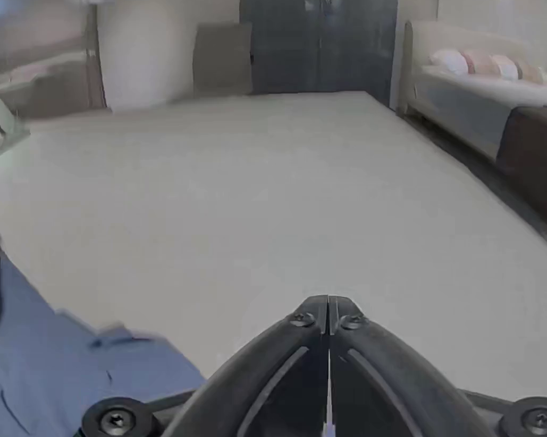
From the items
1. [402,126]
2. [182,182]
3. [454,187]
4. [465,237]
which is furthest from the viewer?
[402,126]

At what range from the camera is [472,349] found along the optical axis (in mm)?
248

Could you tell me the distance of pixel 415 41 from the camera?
6.992 ft

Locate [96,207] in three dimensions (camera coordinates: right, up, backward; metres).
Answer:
(-0.336, 0.008, -0.519)

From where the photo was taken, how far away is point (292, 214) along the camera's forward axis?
1.557 ft

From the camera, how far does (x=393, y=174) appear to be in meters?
0.561

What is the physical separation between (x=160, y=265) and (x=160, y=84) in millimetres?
2556

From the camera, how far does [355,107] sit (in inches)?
39.36

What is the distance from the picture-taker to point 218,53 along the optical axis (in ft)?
5.405

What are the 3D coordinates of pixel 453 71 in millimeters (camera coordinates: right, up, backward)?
(1438, 1175, -1940)

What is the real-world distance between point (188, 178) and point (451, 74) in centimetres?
229.2

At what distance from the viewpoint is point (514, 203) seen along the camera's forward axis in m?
1.218

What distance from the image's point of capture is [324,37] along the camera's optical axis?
232.7 cm

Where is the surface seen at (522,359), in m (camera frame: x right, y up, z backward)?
(0.243, -0.162, -0.220)

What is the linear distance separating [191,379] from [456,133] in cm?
215.8

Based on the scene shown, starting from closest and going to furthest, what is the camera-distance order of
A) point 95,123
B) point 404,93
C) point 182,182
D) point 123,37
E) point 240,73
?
point 182,182 → point 95,123 → point 240,73 → point 123,37 → point 404,93

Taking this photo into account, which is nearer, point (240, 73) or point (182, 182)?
point (182, 182)

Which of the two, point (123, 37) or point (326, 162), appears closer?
point (326, 162)

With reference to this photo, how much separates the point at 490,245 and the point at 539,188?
1.174m

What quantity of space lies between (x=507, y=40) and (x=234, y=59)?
2.771 m

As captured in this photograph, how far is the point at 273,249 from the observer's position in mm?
410

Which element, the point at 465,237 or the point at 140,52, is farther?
the point at 140,52

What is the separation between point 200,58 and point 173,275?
66.62 inches
